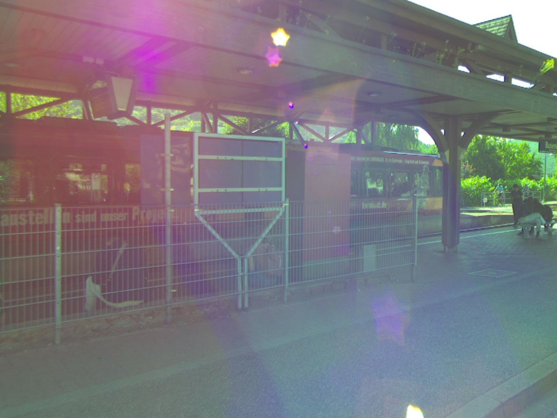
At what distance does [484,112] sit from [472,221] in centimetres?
1303

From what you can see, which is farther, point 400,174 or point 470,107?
point 400,174

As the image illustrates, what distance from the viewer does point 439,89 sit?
7229 mm

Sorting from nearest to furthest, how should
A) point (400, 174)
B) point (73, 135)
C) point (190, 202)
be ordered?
point (190, 202)
point (73, 135)
point (400, 174)

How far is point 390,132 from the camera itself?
40.8 metres

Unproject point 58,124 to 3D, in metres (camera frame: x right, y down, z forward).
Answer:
(-6.04, -2.25, 13.44)

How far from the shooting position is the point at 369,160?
20128mm

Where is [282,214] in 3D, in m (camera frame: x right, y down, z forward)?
(0.06, 0.06, 5.81)

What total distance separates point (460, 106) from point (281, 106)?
3692 mm

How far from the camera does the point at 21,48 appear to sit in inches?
225

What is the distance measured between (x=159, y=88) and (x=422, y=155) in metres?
16.9

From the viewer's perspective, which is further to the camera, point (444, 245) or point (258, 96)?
point (444, 245)

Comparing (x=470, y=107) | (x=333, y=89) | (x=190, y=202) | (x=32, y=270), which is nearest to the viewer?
(x=190, y=202)

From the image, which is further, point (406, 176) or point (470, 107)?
point (406, 176)

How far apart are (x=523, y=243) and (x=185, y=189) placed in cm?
1019

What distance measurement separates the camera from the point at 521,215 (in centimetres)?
1345

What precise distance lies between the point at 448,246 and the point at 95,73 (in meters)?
8.17

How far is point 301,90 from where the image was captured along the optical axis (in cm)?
837

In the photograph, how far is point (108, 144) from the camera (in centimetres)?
1383

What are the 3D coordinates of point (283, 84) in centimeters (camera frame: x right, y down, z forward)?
(8, -191, 740)

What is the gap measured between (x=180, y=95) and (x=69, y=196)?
663 centimetres

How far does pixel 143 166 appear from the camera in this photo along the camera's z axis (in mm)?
4930

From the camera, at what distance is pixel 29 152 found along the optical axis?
41.7 feet
